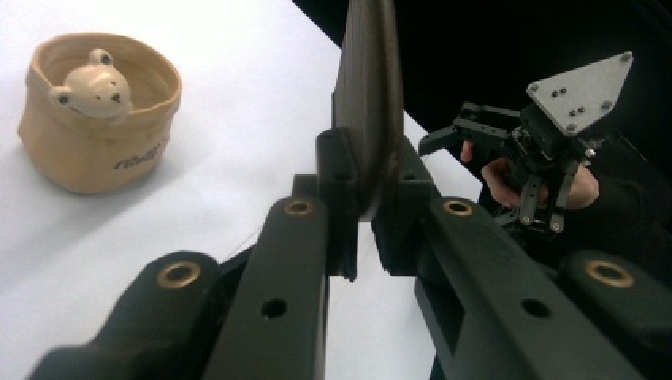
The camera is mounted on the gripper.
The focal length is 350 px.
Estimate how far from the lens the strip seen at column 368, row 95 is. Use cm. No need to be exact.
The strip seen at column 368, row 95 lies at roughly 8 centimetres from the camera.
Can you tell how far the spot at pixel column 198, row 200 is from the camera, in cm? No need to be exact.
Along the camera's viewing axis, the spot at pixel column 198, row 200 is 28 centimetres out.
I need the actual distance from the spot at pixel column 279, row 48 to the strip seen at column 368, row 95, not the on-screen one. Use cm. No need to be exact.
The spot at pixel column 279, row 48 and the strip seen at column 368, row 95 sit about 44 centimetres from each other.
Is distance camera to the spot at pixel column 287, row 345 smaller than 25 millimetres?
No.
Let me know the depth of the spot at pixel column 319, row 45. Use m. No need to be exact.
The distance between the lens and the spot at pixel column 319, row 45 is 0.54 metres.
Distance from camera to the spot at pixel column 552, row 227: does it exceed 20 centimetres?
Yes.
